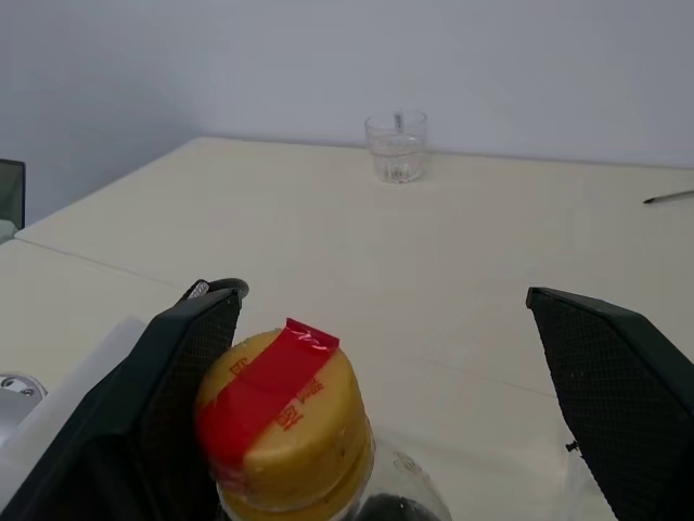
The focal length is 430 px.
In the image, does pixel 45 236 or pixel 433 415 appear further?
pixel 45 236

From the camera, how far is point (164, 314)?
74 mm

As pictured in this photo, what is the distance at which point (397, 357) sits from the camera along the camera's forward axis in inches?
13.87

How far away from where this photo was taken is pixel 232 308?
8.6cm

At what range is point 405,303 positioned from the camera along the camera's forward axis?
40.5cm

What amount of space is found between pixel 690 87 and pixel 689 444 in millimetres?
609

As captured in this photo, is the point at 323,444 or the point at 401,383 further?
the point at 401,383

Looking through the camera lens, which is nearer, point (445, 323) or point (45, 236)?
point (445, 323)

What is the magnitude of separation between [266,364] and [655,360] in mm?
62

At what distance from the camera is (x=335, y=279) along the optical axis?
448 millimetres

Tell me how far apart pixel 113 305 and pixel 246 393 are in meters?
0.455

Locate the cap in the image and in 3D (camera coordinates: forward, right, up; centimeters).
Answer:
(285, 418), at (6.7, -0.8, -2.5)

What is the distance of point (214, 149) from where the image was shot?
2.677 ft

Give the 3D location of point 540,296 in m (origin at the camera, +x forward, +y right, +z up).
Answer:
(0.098, 0.047, -0.008)

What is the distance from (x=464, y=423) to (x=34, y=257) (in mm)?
580

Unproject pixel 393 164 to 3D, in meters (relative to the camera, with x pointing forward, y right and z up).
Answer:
(0.597, 0.074, 0.134)

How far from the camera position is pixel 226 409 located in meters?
0.067

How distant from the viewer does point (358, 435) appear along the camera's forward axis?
0.071m
